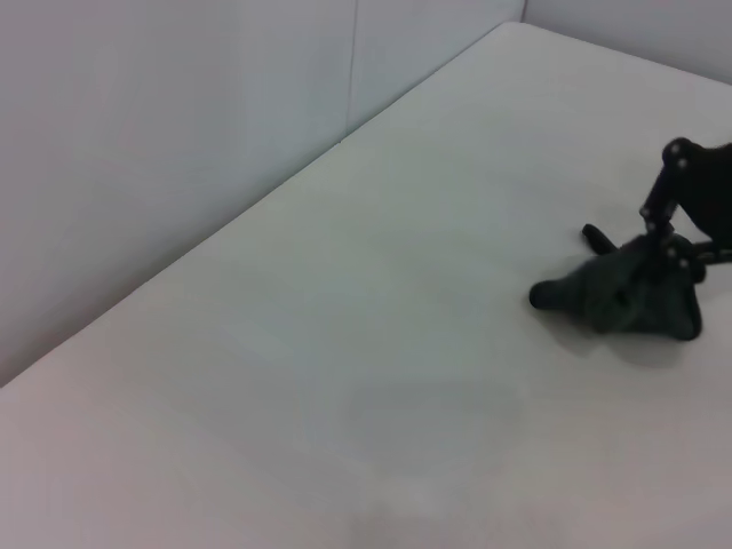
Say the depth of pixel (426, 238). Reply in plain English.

Pixel (426, 238) lies at roughly 526 mm from the camera.

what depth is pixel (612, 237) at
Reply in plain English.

From the viewpoint of this photo, pixel (612, 237) is 549 mm away.

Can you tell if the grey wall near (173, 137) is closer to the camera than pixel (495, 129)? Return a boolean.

True

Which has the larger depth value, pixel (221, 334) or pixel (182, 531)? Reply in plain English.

In terms of distance to the camera, between pixel (221, 334) and pixel (182, 531) the larger belongs to pixel (221, 334).

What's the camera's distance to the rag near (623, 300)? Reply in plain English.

Looking through the camera, the rag near (623, 300) is about 451 mm away.

